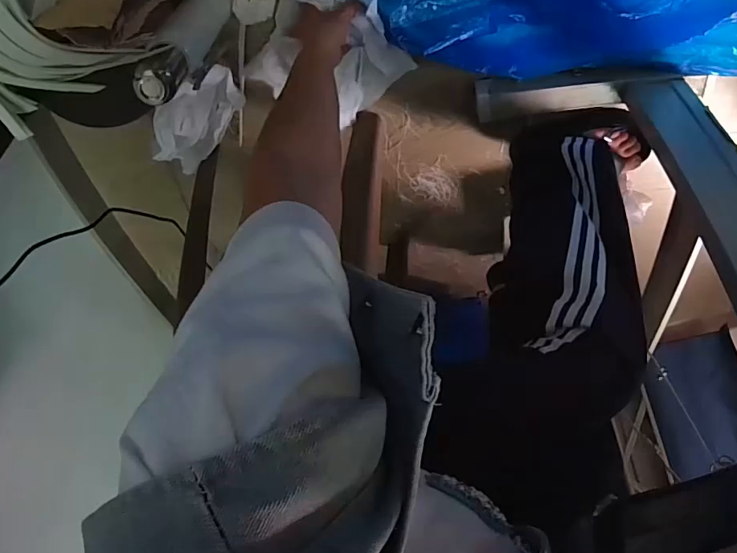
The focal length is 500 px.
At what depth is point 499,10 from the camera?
538 millimetres

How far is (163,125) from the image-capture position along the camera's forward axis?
72.2cm

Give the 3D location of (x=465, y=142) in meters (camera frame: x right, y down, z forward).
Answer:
(0.165, -0.233, 0.825)

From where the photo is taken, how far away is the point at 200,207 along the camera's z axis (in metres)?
0.76

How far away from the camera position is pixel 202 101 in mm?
723

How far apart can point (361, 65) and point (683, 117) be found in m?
0.49

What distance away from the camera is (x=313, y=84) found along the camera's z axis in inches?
17.81

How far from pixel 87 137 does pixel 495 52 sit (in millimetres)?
811

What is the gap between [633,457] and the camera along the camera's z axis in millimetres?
988

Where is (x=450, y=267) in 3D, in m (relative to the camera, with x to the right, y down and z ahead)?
(0.178, -0.019, 1.065)

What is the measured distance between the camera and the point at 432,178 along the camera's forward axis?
0.89m

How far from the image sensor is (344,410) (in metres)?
0.20

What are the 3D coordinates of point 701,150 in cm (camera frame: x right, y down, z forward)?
(44.0, -16.5, 53.5)

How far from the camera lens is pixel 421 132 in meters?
0.81
